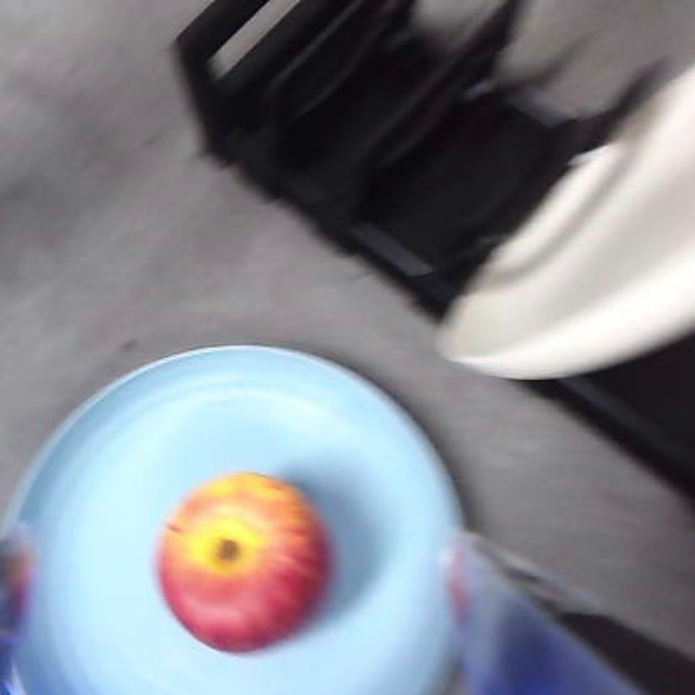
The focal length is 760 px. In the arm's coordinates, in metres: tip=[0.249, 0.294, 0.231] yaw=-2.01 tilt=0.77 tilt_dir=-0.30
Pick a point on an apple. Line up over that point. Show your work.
Apple: at (241, 555)
Spot straight below the gripper: (292, 638)
Gap right in the picture ≈ -0.018 m
Gap up in the picture ≈ 0.028 m
Picture right, in the arm's axes = (cos(yaw), sin(yaw)) = (cos(-2.01), sin(-2.01)) = (-0.425, -0.905)
Picture up, in the arm's axes = (-sin(yaw), cos(yaw)) = (0.905, -0.425)
Move = gap right × picture right + gap up × picture up = -0.018 × (-0.425, -0.905) + 0.028 × (0.905, -0.425) = (0.033, 0.004) m
Goal = tip + move = (0.249, 0.294) + (0.033, 0.004) = (0.282, 0.298) m
Length of the move = √(0.033² + 0.004²) = 0.033 m
Lined up to begin with (within 0.02 m)? 0.033 ≥ 0.02, so no
